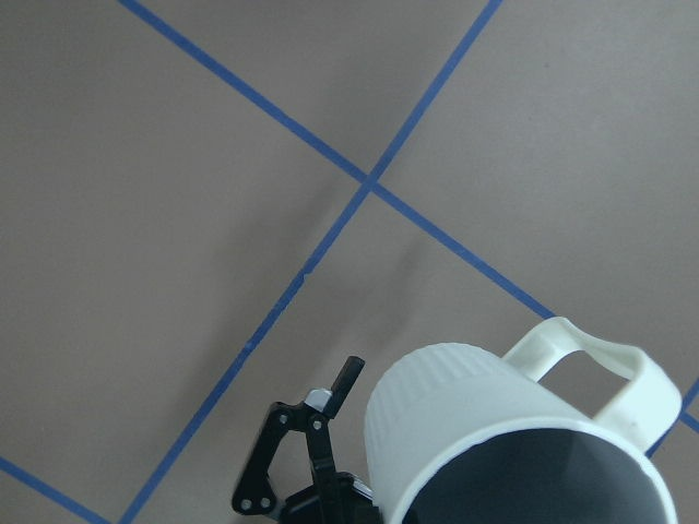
### Pixel [323, 421] closer than pixel [209, 21]? (Y/N)
Y

### depth from camera for pixel [245, 420]
About 0.470 metres

### Please give distance of pixel [209, 21] from pixel [293, 336].
About 0.289 metres

### Measure pixel [245, 420] to pixel [323, 421], straight line.
About 0.209 metres

### Say how far pixel [13, 333] is from pixel [2, 38].
About 0.252 metres

### How far is pixel [2, 38] from where the picture was taken?
About 0.425 metres

